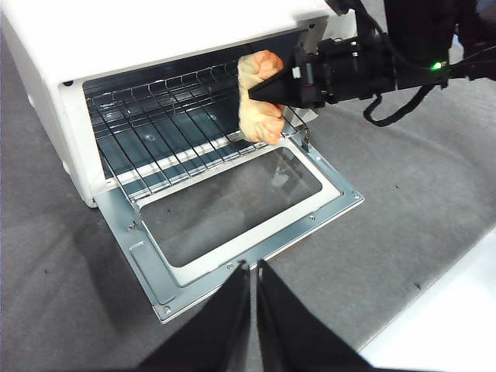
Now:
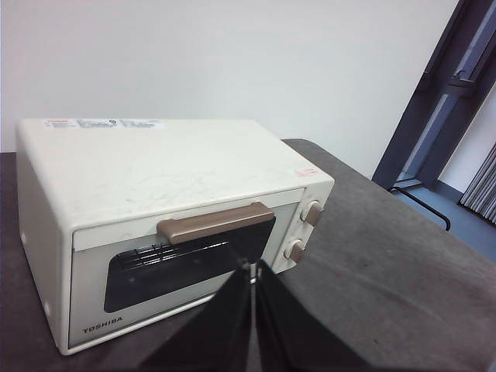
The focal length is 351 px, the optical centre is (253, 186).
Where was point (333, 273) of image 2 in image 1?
[358, 122]
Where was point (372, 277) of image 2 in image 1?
[400, 125]
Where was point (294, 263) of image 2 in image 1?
[315, 115]
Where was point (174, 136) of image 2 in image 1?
out of view
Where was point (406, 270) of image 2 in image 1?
[440, 116]
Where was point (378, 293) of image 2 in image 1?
[405, 141]
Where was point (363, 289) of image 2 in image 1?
[389, 137]
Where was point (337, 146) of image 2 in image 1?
out of view
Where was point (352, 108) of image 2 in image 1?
out of view
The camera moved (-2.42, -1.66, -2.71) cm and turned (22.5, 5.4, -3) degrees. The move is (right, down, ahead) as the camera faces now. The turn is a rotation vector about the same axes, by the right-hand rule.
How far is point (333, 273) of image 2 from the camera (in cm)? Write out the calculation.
Match in image 1: (358, 122)
Lens distortion: small
Corrected for the turn = (358, 122) rotated by (-22.5, -5.4, 3) degrees = (323, 266)
Parallax in x = 323 - 333 = -10 px
Pixels from centre = 323 - 253 = 70 px
Depth = (focal length * move right - pixels from centre * move ahead) / parallax = (351 * (-2.42) - 70 * (-2.71)) / (-10) = (-849.42 - (-189.7)) / (-10) = -659.72 / (-10) = 66.0 cm
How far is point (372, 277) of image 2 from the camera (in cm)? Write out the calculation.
Match in image 1: (400, 125)
Lens distortion: small
Corrected for the turn = (400, 125) rotated by (-22.5, -5.4, 3) degrees = (363, 271)
Parallax in x = 363 - 372 = -9 px, too small to triangulate
Depth: about 67.8 cm
